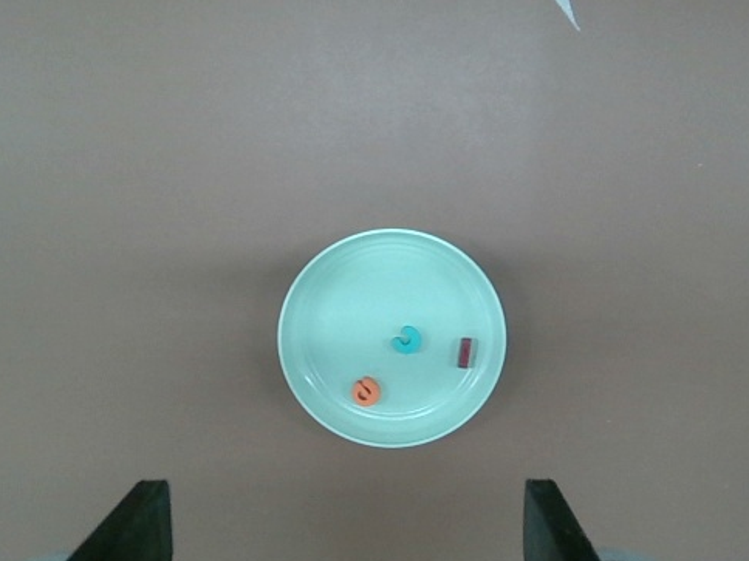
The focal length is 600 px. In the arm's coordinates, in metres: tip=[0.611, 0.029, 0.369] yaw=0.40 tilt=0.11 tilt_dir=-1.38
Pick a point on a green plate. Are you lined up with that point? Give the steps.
Green plate: at (384, 282)
Where the gripper would land: (385, 253)
Gap right in the image ≈ -0.001 m
Gap up in the image ≈ -0.026 m
Image right, in the arm's axes = (cos(yaw), sin(yaw)) = (cos(0.40), sin(0.40)) = (0.921, 0.389)
Image up, in the arm's axes = (-sin(yaw), cos(yaw)) = (-0.389, 0.921)
Move = gap right × image right + gap up × image up = -0.001 × (0.921, 0.389) + (-0.026) × (-0.389, 0.921) = (0.009, -0.024) m
New position = tip + move = (0.611, 0.029) + (0.009, -0.024) = (0.620, 0.005) m
Length of the move = √(0.009² + (-0.024)²) = 0.026 m
Lined up (within 0.02 m)? 0.026 ≥ 0.02, so no
